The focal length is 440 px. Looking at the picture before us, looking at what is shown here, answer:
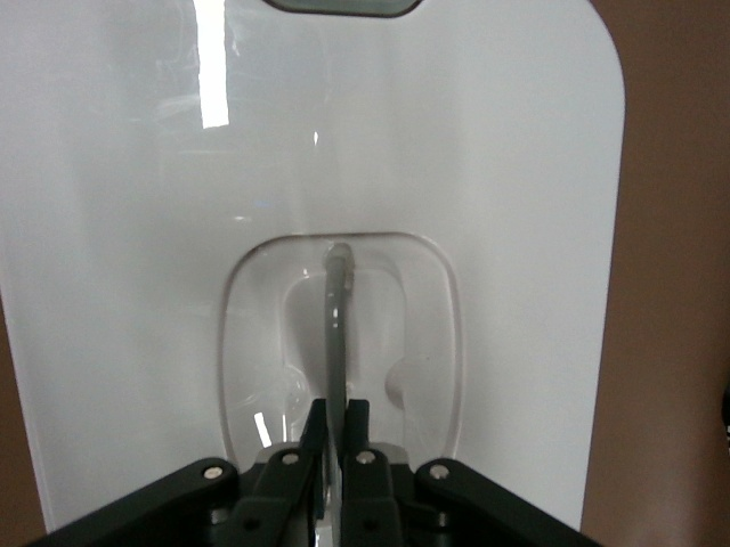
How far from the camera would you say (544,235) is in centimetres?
19.8

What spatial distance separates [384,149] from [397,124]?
11 millimetres

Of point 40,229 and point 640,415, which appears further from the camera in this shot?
point 640,415

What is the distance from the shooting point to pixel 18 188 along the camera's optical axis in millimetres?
164

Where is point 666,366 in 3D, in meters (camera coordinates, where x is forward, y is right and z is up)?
(0.406, 0.277, -0.082)

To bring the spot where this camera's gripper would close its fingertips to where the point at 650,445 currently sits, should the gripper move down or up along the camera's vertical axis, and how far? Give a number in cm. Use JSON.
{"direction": "down", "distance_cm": 10.2}

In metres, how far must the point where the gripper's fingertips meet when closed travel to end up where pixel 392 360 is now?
0.048

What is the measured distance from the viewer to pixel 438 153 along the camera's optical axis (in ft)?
0.604

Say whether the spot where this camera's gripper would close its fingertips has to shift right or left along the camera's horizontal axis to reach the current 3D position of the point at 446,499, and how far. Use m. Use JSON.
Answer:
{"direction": "right", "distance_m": 0.029}

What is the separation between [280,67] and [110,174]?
3.06 inches

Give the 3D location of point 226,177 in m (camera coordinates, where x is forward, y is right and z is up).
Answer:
(0.173, -0.056, 0.040)

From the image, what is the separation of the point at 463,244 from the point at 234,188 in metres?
0.100

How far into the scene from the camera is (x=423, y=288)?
0.648 ft

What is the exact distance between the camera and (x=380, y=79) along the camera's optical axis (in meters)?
0.173

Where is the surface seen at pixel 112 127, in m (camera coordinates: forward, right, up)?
(0.167, -0.098, 0.058)

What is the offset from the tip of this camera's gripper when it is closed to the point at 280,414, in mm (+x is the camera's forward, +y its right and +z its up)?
(29, -29, 3)

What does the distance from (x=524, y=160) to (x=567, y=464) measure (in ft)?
0.508

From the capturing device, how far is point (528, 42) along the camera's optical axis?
179 millimetres

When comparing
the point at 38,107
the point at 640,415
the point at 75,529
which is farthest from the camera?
the point at 640,415

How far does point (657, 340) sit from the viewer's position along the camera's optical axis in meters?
0.389

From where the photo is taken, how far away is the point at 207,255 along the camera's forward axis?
0.590ft

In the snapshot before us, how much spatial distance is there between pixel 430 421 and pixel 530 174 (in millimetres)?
120

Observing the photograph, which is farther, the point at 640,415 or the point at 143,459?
the point at 640,415

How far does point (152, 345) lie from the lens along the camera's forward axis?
184 mm

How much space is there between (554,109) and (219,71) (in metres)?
0.138

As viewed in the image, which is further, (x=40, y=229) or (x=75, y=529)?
(x=40, y=229)

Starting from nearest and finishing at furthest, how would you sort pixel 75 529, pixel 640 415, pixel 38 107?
pixel 75 529, pixel 38 107, pixel 640 415
